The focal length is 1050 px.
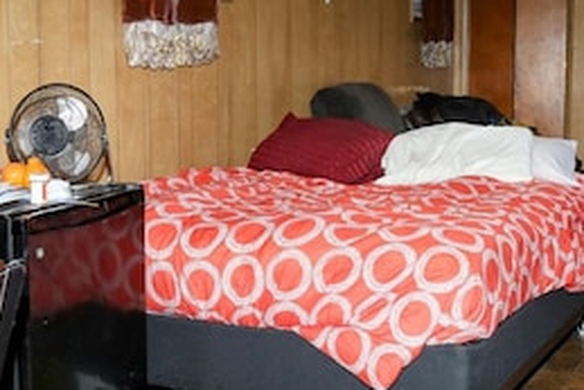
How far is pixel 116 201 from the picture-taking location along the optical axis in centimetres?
295

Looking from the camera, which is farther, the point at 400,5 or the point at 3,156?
the point at 400,5

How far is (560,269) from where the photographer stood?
385 centimetres

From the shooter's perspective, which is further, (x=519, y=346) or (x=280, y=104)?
(x=280, y=104)

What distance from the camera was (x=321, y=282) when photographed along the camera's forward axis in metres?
3.17

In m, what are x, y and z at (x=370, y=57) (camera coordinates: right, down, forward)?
(0.48, -0.83, 6.31)

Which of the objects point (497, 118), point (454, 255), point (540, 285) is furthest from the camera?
point (497, 118)

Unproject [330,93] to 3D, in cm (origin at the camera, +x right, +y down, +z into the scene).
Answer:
(20, -53, 548)

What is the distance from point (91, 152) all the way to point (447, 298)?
1165 millimetres

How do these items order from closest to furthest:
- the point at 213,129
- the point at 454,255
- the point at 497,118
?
the point at 454,255 < the point at 213,129 < the point at 497,118

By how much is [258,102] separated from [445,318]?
233 cm

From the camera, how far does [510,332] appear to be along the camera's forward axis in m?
3.34

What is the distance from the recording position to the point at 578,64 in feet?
23.7

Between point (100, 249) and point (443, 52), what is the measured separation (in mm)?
4807

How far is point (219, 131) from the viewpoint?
4785 millimetres

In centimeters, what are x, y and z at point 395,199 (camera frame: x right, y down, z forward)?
(39, 2, 398)

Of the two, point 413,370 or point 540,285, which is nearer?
point 413,370

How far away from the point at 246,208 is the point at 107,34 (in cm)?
88

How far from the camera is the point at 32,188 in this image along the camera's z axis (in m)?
2.82

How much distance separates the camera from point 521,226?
139 inches

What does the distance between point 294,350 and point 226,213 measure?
2.06 ft

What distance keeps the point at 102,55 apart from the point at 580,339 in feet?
8.00

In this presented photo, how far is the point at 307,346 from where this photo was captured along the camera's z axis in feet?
10.5
